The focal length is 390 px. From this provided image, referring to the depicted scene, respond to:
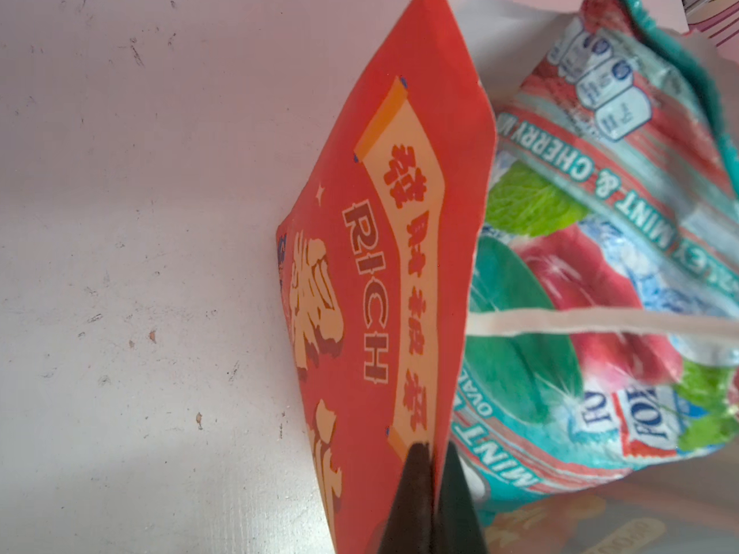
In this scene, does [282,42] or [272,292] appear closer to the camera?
[272,292]

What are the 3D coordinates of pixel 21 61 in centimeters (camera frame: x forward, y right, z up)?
(29.2, -23.3, 13.8)

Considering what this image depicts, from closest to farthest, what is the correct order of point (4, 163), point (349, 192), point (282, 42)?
point (349, 192) → point (4, 163) → point (282, 42)

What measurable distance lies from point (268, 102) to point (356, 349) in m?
0.279

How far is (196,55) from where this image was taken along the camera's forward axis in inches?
12.76

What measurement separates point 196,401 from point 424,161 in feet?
0.891

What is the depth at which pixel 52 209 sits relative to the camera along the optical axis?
0.289 meters

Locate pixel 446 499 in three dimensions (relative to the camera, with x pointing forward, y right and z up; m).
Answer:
(0.074, 0.015, -0.039)

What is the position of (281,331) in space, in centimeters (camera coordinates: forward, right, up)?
(32.2, -6.6, -3.9)

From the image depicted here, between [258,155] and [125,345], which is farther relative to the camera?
[258,155]

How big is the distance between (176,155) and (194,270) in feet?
0.274

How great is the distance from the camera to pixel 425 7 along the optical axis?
0.088 m

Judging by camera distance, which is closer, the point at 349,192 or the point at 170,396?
the point at 349,192

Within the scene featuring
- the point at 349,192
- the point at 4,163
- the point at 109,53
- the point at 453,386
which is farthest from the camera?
the point at 109,53

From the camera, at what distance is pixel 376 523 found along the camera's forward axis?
10.9cm

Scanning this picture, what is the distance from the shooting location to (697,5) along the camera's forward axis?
60.5cm

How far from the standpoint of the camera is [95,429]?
28.4 centimetres

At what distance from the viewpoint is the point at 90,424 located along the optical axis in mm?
283

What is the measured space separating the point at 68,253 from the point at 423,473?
298mm

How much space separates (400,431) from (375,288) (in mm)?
36

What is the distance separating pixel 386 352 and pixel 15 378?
0.278 metres

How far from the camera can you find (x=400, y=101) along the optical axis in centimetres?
9.8

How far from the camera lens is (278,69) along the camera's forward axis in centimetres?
34.3
